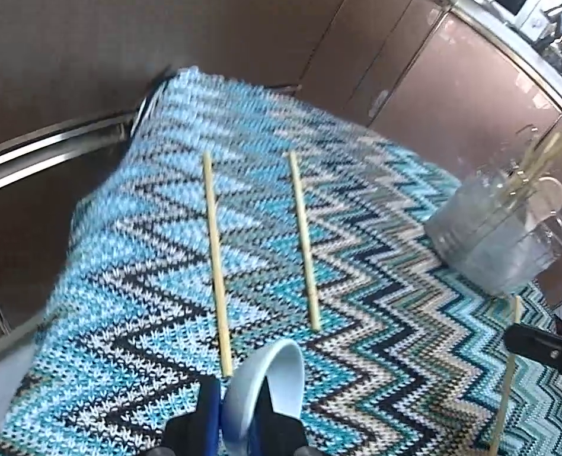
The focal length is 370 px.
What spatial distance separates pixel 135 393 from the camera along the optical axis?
15.8 centimetres

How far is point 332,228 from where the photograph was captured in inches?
12.22

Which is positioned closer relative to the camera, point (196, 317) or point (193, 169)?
point (196, 317)

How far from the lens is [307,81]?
654 millimetres

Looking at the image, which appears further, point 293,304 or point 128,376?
point 293,304

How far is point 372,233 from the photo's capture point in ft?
1.089

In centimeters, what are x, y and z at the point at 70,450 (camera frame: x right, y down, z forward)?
(-9.6, 10.0, 12.4)

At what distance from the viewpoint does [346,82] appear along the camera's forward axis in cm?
79.0

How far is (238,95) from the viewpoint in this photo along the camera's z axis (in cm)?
40.1

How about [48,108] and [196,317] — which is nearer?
[196,317]

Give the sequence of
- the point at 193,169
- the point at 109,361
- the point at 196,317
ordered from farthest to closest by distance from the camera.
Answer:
the point at 193,169, the point at 196,317, the point at 109,361

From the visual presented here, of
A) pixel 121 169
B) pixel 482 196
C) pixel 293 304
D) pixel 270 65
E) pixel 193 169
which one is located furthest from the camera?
pixel 270 65

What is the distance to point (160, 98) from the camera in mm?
353

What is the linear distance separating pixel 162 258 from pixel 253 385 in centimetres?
14.0

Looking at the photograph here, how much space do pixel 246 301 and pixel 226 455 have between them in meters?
0.097

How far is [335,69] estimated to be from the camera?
27.54 inches

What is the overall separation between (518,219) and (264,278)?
255 mm

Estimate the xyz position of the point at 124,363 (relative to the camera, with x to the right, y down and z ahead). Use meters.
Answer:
(-0.080, 0.069, 0.166)

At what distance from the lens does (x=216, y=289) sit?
219 mm

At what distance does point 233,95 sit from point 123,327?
0.993 ft

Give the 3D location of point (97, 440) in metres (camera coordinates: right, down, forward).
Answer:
(-0.086, 0.098, 0.134)

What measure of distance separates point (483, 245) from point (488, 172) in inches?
2.89

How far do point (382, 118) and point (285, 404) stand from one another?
116.9 cm
